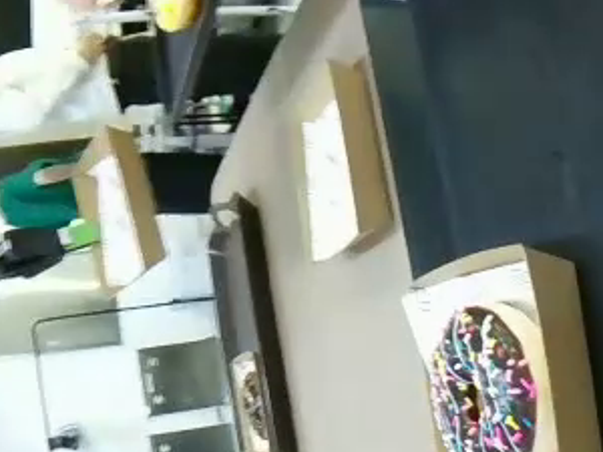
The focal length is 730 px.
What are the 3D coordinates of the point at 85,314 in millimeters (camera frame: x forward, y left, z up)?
(4063, 1248, -485)

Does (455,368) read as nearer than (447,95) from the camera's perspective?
Yes

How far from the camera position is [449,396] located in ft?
1.219

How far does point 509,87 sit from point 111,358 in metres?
3.977

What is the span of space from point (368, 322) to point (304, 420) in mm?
277

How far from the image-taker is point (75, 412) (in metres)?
3.935

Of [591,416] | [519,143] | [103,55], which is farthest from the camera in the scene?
[103,55]

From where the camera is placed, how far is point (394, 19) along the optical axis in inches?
18.59

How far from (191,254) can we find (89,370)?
36.16 inches

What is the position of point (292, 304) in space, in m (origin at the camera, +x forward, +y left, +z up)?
(0.820, 0.010, -0.088)

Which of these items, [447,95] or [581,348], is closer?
[581,348]

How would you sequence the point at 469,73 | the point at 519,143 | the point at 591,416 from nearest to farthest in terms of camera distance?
1. the point at 591,416
2. the point at 519,143
3. the point at 469,73

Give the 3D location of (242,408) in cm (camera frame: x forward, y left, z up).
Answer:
(97.0, 8.2, -24.7)

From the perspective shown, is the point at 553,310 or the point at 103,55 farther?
the point at 103,55

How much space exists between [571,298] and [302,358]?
52.2 centimetres

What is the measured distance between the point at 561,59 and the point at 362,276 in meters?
0.307

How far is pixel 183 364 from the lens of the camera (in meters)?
4.220

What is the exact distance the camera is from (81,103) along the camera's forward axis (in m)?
2.281

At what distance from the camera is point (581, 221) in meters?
0.316

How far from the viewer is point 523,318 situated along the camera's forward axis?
0.316m

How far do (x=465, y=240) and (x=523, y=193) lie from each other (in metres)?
0.069

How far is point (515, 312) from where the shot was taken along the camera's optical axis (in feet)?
1.053

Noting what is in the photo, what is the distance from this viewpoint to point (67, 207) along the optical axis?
107.97 inches
